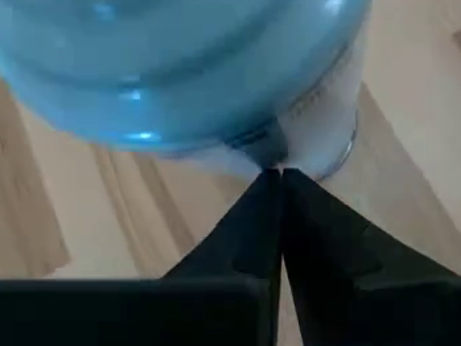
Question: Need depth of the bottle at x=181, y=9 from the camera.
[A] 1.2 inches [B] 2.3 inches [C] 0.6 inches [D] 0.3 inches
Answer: B

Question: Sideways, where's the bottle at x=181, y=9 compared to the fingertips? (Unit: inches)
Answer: Left by 0.7 inches.

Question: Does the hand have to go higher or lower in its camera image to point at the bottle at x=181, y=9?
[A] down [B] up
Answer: B

